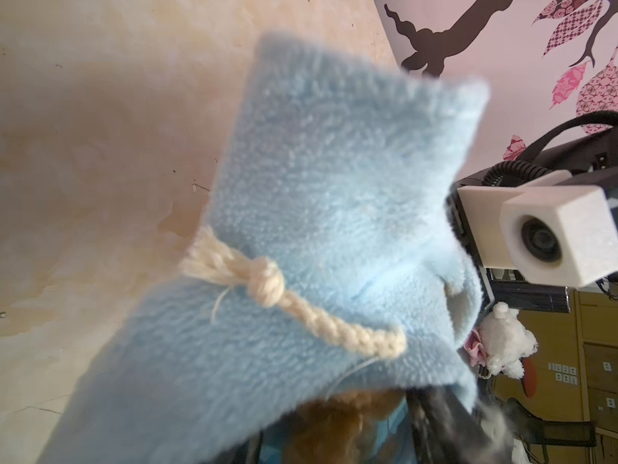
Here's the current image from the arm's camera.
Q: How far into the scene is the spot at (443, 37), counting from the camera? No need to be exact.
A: 21 in.
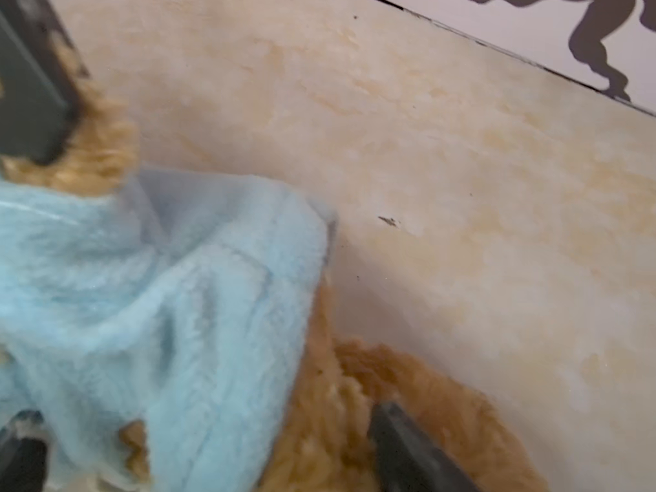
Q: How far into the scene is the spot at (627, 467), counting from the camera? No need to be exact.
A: 12 in.
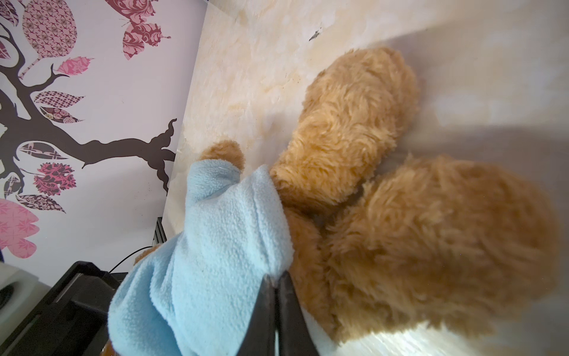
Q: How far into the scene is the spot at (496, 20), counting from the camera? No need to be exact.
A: 4 in.
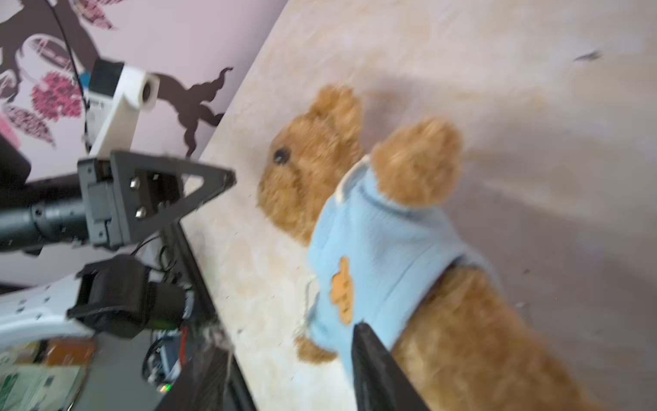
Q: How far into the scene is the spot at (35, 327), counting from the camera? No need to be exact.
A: 12 in.
